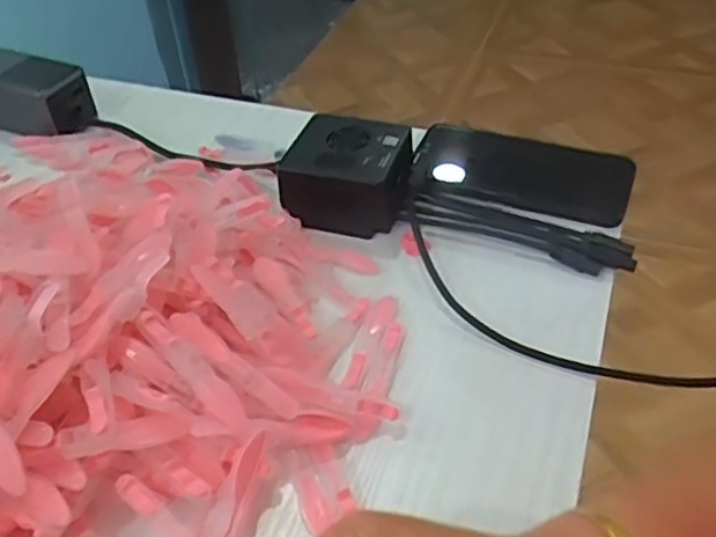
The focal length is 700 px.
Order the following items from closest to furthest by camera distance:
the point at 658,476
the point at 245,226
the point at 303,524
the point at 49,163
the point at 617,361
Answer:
1. the point at 658,476
2. the point at 303,524
3. the point at 245,226
4. the point at 49,163
5. the point at 617,361

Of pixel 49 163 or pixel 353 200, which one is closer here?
pixel 353 200

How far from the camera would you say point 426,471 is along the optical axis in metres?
0.35

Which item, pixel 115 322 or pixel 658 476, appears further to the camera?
pixel 115 322

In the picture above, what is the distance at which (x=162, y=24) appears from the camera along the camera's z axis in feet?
5.09

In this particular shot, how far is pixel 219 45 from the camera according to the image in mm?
1764

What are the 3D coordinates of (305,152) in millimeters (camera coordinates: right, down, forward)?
(-35, -79, 474)

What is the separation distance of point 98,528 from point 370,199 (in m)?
0.25

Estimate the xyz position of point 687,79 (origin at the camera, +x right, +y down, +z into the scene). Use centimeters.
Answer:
(109.3, -62.7, 231.9)

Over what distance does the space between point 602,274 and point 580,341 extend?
46 millimetres

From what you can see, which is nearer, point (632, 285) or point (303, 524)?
point (303, 524)

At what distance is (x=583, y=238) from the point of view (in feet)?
1.50

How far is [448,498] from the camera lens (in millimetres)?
341

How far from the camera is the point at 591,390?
1.249ft

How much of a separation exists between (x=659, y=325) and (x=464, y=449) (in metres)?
1.24

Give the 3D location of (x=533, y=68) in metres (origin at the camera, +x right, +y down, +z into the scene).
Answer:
(0.639, -0.725, 2.542)

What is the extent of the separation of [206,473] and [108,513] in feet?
0.17

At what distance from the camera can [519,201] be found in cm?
48.9

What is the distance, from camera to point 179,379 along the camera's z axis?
1.132ft

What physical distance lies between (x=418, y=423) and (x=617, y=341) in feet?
3.76

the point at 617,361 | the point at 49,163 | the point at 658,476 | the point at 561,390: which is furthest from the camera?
the point at 617,361

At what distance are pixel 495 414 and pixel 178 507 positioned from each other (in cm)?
16.9

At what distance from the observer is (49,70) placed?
581mm
